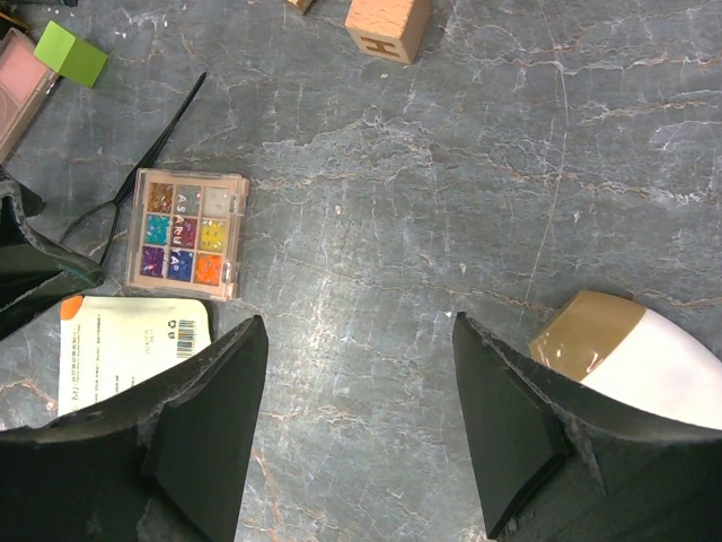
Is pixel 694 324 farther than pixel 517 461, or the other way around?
pixel 694 324

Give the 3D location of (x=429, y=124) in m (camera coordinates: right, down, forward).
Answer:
(0.035, -0.075, 0.249)

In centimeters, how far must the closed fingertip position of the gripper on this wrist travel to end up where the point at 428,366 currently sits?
10.8

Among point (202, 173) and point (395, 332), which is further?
point (202, 173)

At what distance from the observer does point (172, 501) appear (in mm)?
76

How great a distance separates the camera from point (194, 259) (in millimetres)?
282

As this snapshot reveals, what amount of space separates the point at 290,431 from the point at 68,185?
0.217 meters

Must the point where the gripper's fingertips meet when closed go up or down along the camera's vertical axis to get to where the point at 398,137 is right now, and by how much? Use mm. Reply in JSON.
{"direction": "up", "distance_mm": 87}

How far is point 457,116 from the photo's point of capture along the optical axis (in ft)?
0.803

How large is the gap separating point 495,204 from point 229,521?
0.602 feet

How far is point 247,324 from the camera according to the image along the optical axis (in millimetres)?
133

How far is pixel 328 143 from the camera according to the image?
26.5 centimetres

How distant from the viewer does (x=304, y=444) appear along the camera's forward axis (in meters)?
0.265

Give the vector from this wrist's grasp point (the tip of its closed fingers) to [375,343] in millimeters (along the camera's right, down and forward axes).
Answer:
(8, 21, 105)

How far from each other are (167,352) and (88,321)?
0.062 metres

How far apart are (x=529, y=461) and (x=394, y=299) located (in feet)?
0.565

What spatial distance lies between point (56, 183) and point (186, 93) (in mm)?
112

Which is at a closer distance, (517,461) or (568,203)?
(517,461)

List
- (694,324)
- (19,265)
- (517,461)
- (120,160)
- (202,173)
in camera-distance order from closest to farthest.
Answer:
1. (517,461)
2. (694,324)
3. (19,265)
4. (202,173)
5. (120,160)

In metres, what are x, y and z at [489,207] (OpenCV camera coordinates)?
(0.063, -0.031, 0.239)

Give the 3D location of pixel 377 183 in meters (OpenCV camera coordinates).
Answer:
(0.009, -0.046, 0.257)

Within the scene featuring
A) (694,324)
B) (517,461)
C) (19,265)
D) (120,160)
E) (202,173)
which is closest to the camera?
(517,461)

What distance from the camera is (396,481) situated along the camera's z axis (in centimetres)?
25.0

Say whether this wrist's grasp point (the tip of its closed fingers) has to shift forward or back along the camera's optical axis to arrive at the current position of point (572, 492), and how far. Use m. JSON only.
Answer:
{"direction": "back", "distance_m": 0.084}

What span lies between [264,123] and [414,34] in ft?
0.313

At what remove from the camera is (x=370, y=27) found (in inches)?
9.00

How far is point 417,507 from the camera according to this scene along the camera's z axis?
0.246m
